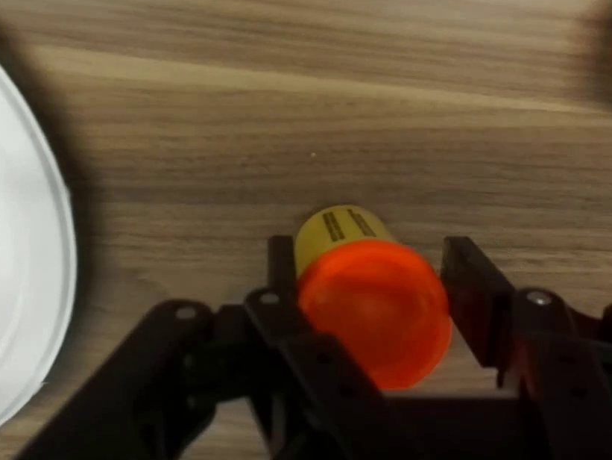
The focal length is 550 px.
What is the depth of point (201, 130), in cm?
20.3
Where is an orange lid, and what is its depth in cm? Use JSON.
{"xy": [373, 300], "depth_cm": 16.0}
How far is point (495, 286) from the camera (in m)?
0.133
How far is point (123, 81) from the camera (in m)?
0.197
